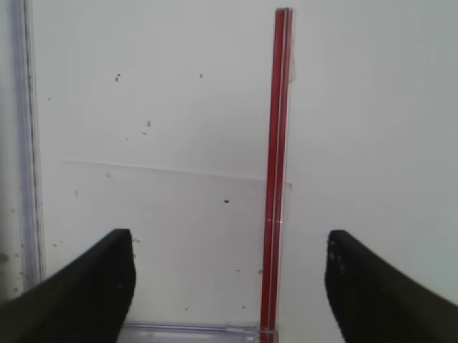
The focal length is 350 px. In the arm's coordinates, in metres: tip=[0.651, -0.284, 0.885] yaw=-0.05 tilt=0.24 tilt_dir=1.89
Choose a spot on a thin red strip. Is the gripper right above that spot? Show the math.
Thin red strip: pixel (279, 171)
Going straight down, the gripper lands at: (244, 183)
Offset right in the image ≈ 0.024 m
Offset up in the image ≈ 0.008 m
Image right, in the arm's axes = (cos(yaw), sin(yaw)) = (cos(-0.05), sin(-0.05)) = (0.999, -0.050)
Image up, in the arm's axes = (-sin(yaw), cos(yaw)) = (0.050, 0.999)
Move = offset right × image right + offset up × image up = 0.024 × (0.999, -0.050) + 0.008 × (0.050, 0.999) = (0.024, 0.007) m
Goal = tip + move = (0.651, -0.284) + (0.024, 0.007) = (0.675, -0.277) m
Length of the move = √(0.024² + 0.007²) = 0.025 m
Lined up (within 0.02 m)? 0.025 ≥ 0.02, so no
